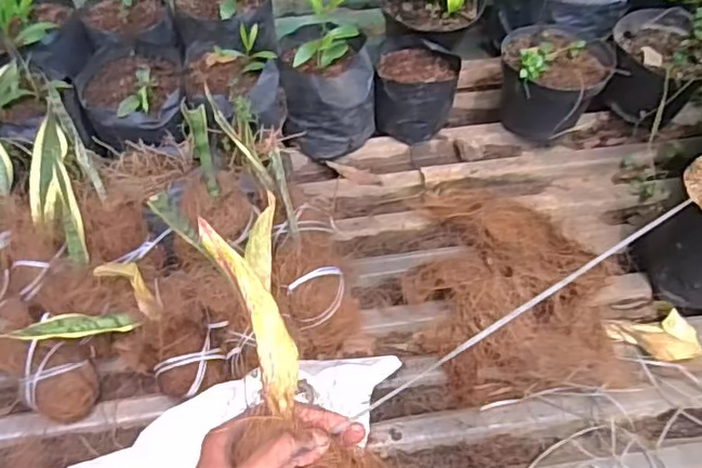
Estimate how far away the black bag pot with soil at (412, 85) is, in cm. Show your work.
Endpoints: (416, 38), (416, 144)
Real span ≈ 17.5 cm
Apparent span = 144 - 38 = 106 px
Focal length ≈ 630 px
Distance from the camera = focal length * real span / apparent span = 630 * 17.5 / 106 = 104.0 cm
